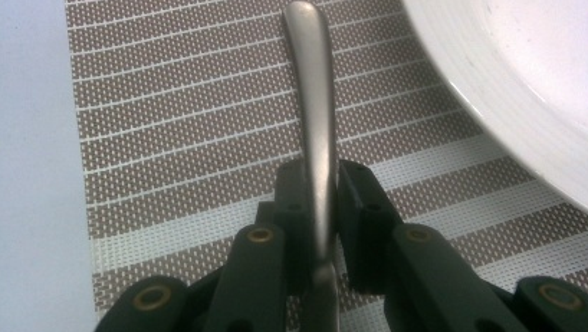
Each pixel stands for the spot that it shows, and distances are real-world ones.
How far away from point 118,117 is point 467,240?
5.36 inches

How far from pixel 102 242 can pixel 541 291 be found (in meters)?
0.12

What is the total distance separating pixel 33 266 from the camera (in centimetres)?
10.3

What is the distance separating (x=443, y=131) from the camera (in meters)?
0.12

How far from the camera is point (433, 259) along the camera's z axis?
6.2 centimetres

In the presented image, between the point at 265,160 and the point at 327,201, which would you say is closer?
the point at 327,201

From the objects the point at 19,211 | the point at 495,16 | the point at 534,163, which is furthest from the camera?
the point at 495,16

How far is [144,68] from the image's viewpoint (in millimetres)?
124

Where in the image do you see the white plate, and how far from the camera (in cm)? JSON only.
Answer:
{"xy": [518, 81], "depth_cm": 9.8}

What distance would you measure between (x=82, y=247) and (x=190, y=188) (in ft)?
0.13

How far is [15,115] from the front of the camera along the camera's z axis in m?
0.12

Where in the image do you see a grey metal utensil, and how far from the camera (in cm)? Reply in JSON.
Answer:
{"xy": [314, 86], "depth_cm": 11.2}

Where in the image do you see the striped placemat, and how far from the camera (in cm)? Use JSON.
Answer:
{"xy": [187, 124], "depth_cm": 11.8}

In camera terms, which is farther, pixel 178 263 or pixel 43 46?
pixel 43 46

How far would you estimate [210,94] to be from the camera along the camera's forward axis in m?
0.12

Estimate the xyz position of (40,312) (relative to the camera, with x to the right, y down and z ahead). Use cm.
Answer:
(-8.1, 4.7, 9.9)

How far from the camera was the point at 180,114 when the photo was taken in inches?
4.69

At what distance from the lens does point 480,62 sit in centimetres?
9.6

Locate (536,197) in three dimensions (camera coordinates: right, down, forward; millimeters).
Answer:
(90, 12, 116)

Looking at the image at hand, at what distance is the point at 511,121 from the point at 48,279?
0.500ft
